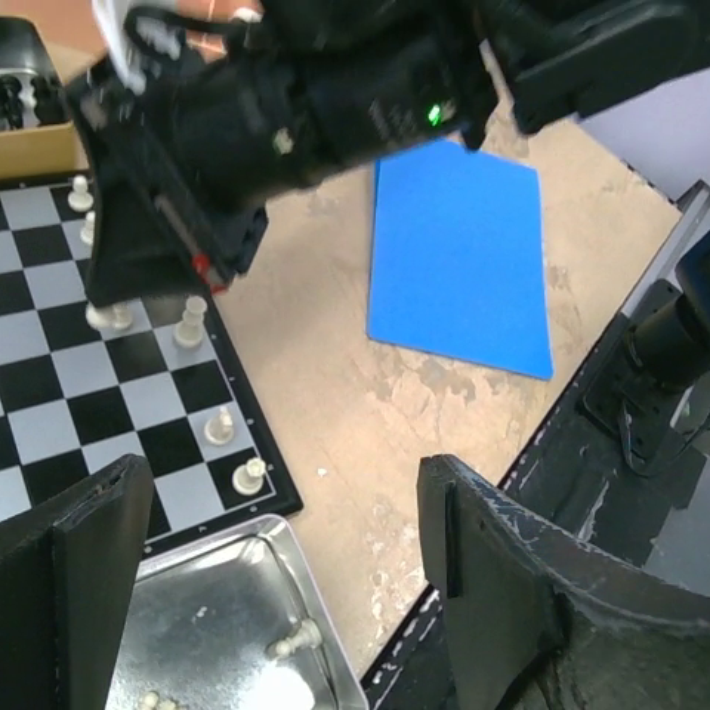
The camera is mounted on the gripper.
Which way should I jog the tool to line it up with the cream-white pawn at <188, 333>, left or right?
Left
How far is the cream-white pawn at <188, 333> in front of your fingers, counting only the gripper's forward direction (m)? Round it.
0.20 m
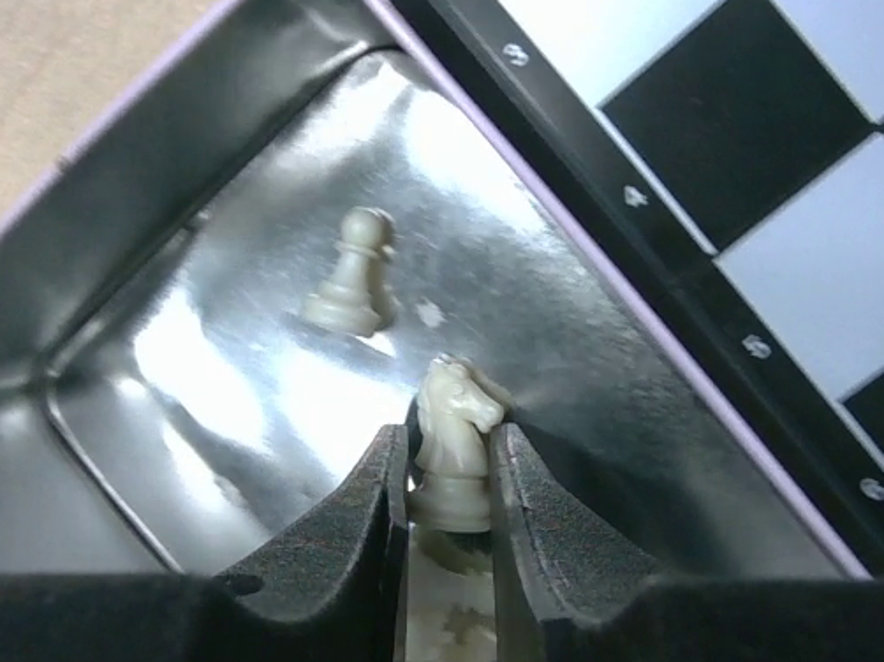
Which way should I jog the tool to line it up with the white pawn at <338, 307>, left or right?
Left
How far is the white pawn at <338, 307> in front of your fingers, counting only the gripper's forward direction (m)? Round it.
0.02 m
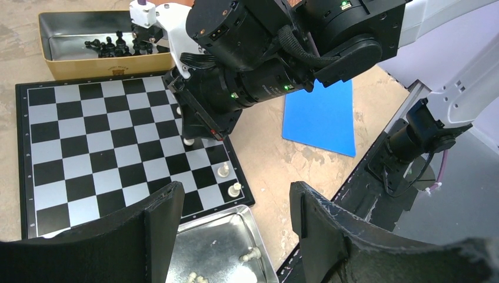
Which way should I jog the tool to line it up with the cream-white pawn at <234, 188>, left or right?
Left
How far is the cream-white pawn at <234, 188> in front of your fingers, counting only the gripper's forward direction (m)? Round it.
0.12 m
